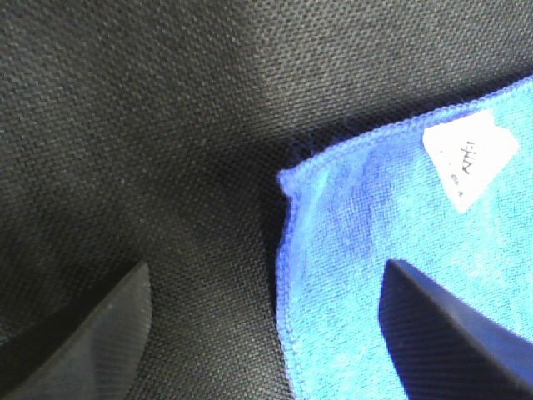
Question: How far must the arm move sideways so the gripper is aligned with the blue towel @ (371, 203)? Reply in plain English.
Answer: 3.5 centimeters to the right, roughly.

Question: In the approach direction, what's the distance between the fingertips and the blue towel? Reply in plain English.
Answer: About 2.1 centimeters along the axis.

